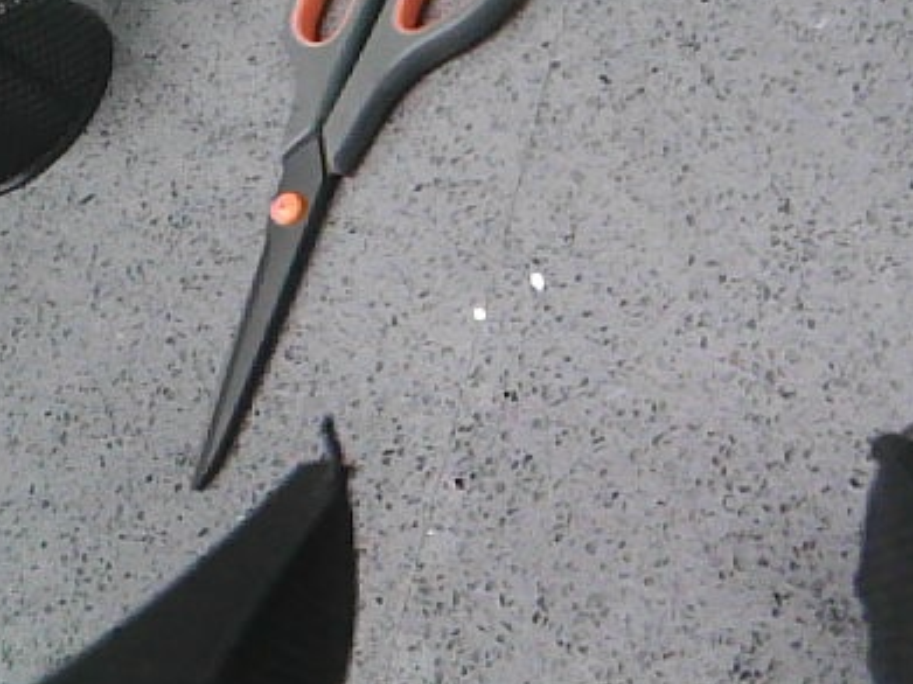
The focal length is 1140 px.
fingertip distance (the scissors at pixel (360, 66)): 250 millimetres
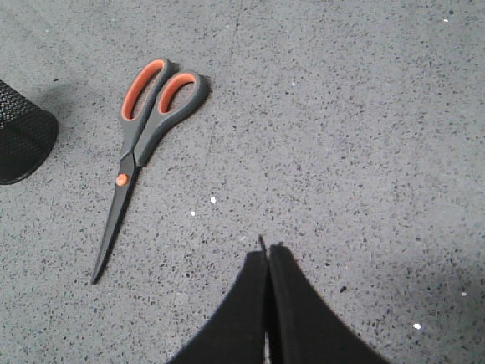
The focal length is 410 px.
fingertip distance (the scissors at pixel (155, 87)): 280 millimetres
